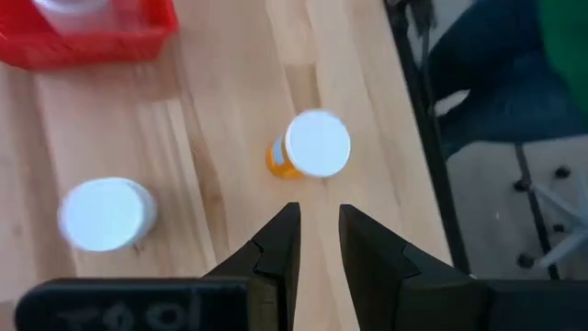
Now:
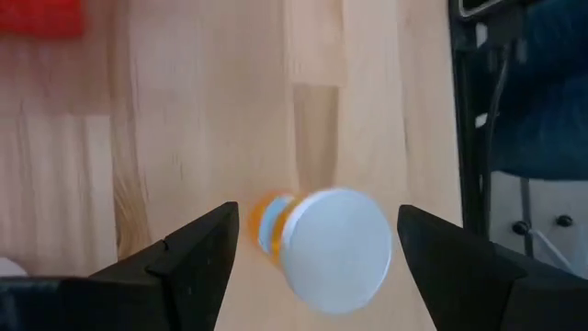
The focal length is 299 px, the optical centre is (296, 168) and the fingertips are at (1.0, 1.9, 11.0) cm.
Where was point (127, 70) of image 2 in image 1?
[184, 72]
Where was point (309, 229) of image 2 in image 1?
[297, 138]
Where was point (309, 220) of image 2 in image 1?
[295, 133]
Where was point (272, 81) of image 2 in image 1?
[270, 66]
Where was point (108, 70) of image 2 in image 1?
[174, 73]
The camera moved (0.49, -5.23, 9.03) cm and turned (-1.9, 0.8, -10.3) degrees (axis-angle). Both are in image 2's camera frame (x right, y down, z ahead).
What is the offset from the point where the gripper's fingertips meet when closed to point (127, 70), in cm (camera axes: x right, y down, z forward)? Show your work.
Match in image 1: (184, 72)
Lens distortion: small
With the camera's turn undone = (184, 72) rotated by (1.9, -0.8, 10.3) degrees = (198, 41)
Disparity in x = 198 − 127 = 71 px
Pixels from centre = 198 − 296 = -98 px
Depth = (focal length × move right − pixels from centre × move ahead) / disparity = (299 × 0.49 − (-98) × 9.03) / 71 = (146.51 − (-884.94)) / 71 = 1031.45 / 71 = 14.5 cm
Right of the camera = (x − centre x) × depth / focal length = (127 − 296) × 14.5 / 299 = -8.2 cm
Down from the camera = (y − centre y) × depth / focal length = (70 − 168) × 14.5 / 299 = -4.8 cm
From the fingertips = (right, down, depth) − fingertips = (-8.2, -4.8, 14.5) − (1.0, 1.9, 11.0) = (-9.2, -6.7, 3.5) cm
Is that point where the fingertips would close? no
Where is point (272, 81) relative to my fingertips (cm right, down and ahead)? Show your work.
Match in image 1: (270, 66)
Lens distortion: small
With the camera's turn undone = (270, 66) rotated by (1.9, -0.8, 10.3) degrees = (285, 51)
Disparity in y = 51 − 81 = -30 px
Pixels from centre = 51 − 168 = -117 px
Depth = (focal length × move down − pixels from centre × move ahead) / disparity = (299 × (-5.23) − (-117) × 9.03) / (-30) = (-1563.77 − (-1056.51)) / (-30) = -507.26 / (-30) = 16.9 cm
Right of the camera = (x − centre x) × depth / focal length = (272 − 296) × 16.9 / 299 = -1.4 cm
Down from the camera = (y − centre y) × depth / focal length = (81 − 168) × 16.9 / 299 = -4.9 cm
From the fingertips = (right, down, depth) − fingertips = (-1.4, -4.9, 16.9) − (1.0, 1.9, 11.0) = (-2.4, -6.8, 5.9) cm
Is that point where the fingertips would close? no
